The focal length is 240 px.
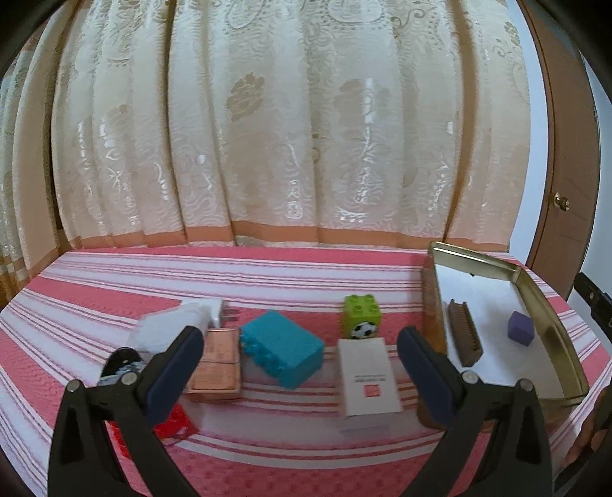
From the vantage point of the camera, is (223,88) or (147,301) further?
(223,88)

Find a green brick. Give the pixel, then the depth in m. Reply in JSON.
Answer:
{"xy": [361, 321], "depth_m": 0.205}

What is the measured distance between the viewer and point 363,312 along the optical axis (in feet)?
0.679

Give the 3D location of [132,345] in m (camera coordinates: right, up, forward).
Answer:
(-0.149, -0.075, 0.160)

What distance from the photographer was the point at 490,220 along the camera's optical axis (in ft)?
1.322

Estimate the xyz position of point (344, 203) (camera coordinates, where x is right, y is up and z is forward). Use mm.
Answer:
(78, 101, 392)

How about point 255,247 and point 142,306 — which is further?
point 255,247

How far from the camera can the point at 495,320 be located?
22.3 cm

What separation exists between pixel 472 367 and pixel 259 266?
315mm

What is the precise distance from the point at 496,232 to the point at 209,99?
2.214 ft

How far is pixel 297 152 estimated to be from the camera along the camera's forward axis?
333mm

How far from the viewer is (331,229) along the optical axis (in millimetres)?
422

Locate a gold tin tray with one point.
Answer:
[558,328]

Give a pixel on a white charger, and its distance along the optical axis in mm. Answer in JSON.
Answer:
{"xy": [215, 311], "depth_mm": 224}

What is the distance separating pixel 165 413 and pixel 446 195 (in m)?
0.492

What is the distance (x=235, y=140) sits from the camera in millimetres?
348

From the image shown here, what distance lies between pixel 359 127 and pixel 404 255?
0.789 feet

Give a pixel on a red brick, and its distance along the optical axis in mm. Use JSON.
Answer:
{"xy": [175, 422], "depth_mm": 115}

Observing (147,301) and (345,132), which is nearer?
(147,301)

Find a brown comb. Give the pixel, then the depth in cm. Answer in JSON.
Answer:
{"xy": [464, 336], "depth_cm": 19.3}

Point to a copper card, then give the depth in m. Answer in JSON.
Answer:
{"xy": [216, 365], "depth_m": 0.169}

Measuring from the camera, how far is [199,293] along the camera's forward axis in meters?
0.284

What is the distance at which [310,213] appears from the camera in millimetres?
392
